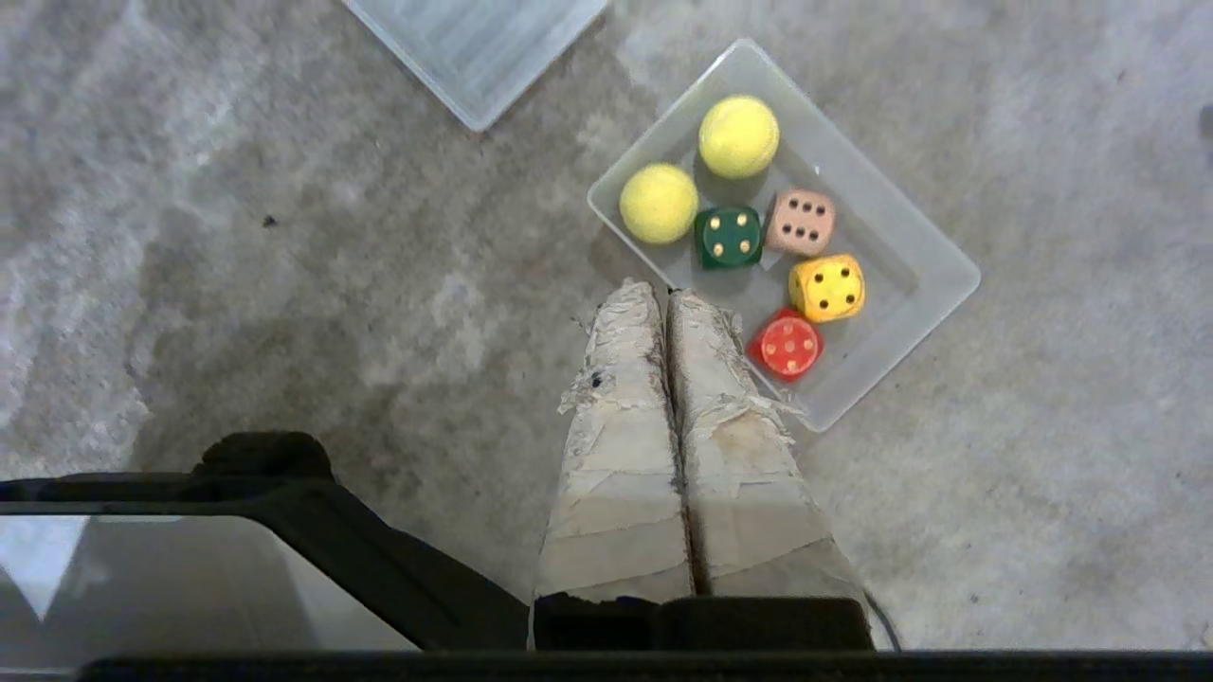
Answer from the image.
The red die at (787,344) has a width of 50 mm.
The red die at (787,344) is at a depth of 492 mm.
